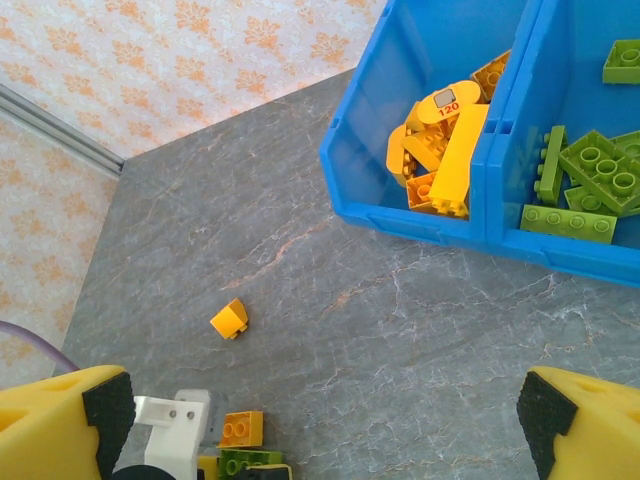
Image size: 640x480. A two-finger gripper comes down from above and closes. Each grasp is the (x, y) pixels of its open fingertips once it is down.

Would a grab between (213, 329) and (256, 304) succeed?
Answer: Yes

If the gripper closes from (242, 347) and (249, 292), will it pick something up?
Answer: No

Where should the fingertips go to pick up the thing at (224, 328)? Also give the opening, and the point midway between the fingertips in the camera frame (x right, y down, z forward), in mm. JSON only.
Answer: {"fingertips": [[224, 347], [244, 293]], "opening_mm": 69, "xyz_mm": [-108, 101, 474]}

